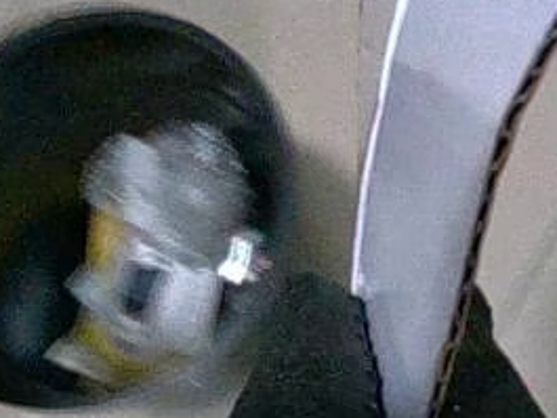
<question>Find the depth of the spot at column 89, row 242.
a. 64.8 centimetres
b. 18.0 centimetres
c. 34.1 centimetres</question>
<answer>a</answer>
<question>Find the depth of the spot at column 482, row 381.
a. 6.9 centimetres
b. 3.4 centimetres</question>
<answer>a</answer>
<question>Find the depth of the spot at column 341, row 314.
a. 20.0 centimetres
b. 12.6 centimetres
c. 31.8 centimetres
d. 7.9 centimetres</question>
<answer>d</answer>
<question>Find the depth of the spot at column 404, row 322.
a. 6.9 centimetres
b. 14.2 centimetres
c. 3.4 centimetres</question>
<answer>a</answer>
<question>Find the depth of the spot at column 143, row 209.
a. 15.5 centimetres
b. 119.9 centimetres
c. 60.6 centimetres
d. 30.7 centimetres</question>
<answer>c</answer>
